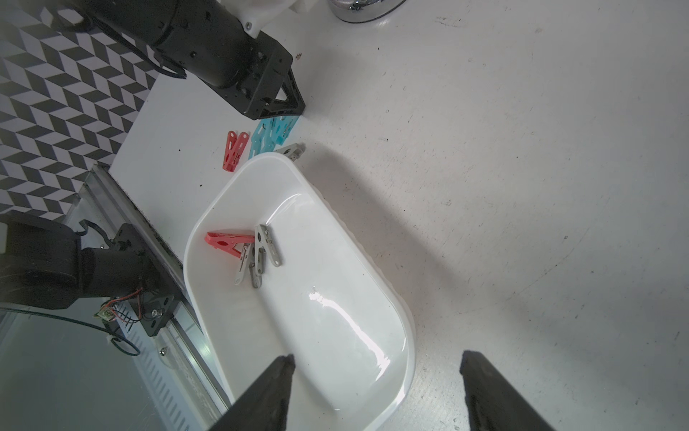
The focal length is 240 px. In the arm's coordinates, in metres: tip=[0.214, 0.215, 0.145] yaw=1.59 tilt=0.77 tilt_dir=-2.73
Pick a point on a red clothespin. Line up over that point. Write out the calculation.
Red clothespin: pixel (223, 241)
Where the gripper would land: (413, 317)
Offset right in the image ≈ -0.207 m
Offset up in the image ≈ 0.070 m
Image right, in the arm's axes = (cos(yaw), sin(yaw)) = (cos(1.59), sin(1.59)) = (-0.019, 1.000)
Image up, in the arm's axes = (-sin(yaw), cos(yaw)) = (-1.000, -0.019)
Move = offset right * image right + offset up * image up = -0.207 * (-0.019, 1.000) + 0.070 * (-1.000, -0.019) = (-0.066, -0.208) m
Goal = tip + move = (0.214, 0.215) + (-0.066, -0.208) = (0.148, 0.007) m
Length of the move = sqrt((-0.066)^2 + (-0.208)^2) = 0.218 m
Lined up already (within 0.02 m)? 0.218 >= 0.02, so no
